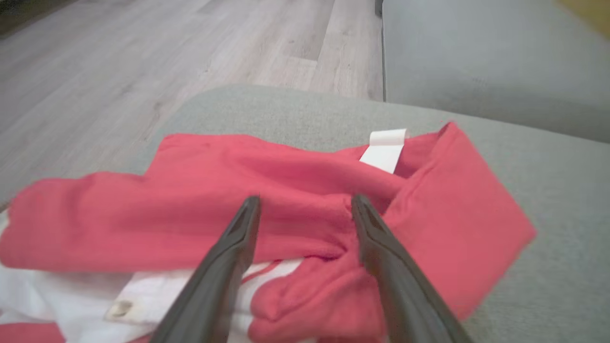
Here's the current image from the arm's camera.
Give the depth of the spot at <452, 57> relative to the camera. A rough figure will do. 446 mm.
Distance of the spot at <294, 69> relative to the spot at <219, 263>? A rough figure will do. 1063 mm.
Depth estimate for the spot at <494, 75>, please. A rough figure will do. 406 mm.
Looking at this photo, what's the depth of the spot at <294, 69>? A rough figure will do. 1002 mm.
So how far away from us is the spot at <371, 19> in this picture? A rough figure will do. 1387 mm.
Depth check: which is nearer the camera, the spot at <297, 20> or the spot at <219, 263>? The spot at <219, 263>.
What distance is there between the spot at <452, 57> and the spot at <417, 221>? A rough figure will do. 500 mm.
